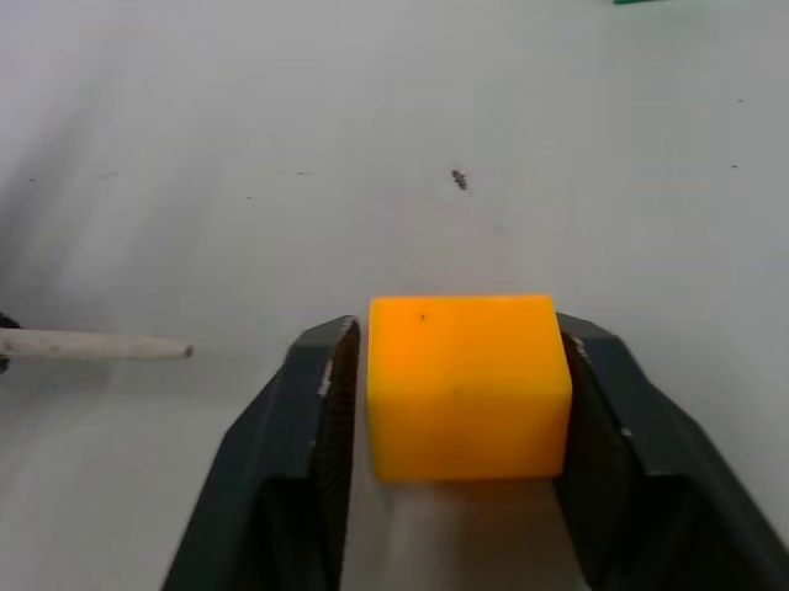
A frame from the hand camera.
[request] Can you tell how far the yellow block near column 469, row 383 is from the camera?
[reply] 7.2 cm
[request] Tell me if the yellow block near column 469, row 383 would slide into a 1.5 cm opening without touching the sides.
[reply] no
